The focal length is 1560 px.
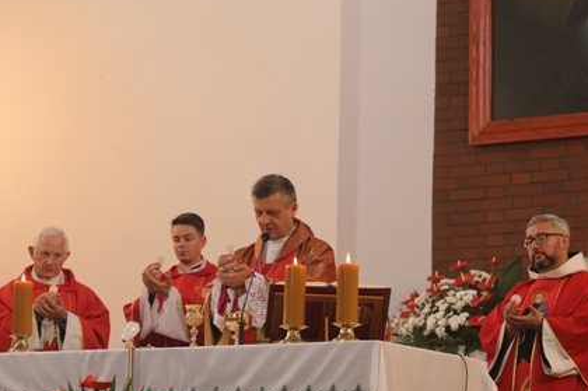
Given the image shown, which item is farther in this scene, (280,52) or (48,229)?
(280,52)

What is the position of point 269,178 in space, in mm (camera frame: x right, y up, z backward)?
(-118, 80, -7495)

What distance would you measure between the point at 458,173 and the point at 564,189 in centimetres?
80

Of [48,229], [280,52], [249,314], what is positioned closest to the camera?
[249,314]

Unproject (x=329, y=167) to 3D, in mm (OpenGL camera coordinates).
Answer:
(257, 202, -11319)

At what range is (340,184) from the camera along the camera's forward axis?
11256 millimetres

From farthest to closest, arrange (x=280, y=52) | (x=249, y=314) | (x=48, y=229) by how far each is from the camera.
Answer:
(x=280, y=52)
(x=48, y=229)
(x=249, y=314)

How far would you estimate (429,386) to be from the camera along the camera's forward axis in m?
6.34

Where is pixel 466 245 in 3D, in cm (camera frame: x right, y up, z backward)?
(121, -35, -1102)

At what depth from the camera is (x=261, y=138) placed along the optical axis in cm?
1169

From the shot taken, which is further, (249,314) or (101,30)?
(101,30)

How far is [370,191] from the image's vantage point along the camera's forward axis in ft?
37.1

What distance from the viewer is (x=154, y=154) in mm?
12145

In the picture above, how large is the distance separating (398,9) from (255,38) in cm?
113

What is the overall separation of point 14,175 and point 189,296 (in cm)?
392

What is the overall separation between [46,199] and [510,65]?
3952mm

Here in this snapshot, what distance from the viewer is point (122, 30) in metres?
12.5

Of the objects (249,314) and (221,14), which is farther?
(221,14)

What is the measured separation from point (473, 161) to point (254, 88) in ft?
5.95

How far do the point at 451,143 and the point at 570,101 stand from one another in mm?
919

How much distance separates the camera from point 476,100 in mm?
11068

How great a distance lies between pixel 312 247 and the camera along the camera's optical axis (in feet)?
24.7

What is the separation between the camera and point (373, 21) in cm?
1159
